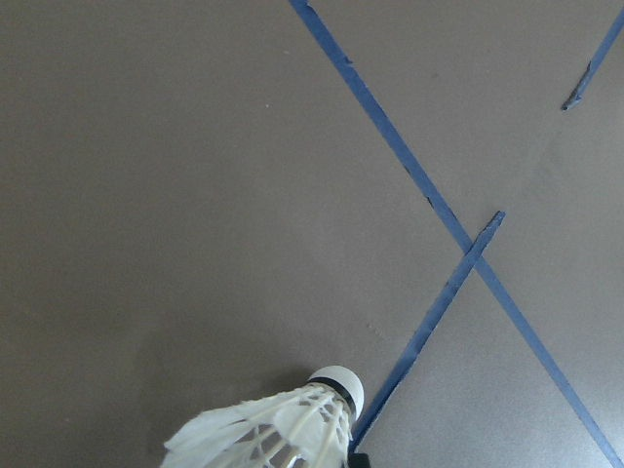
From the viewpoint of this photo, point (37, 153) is 7 inches away.
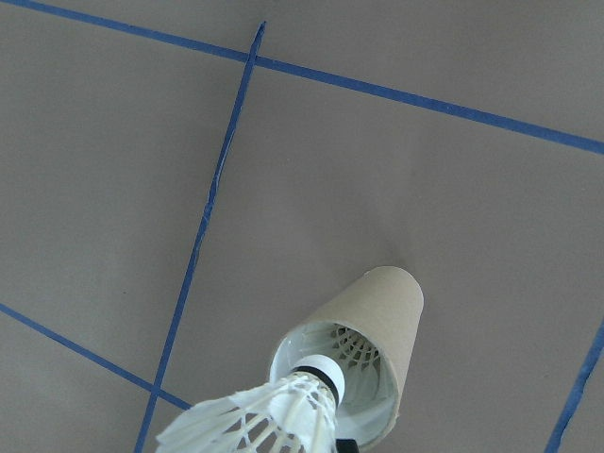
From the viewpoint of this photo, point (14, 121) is 22 inches away.
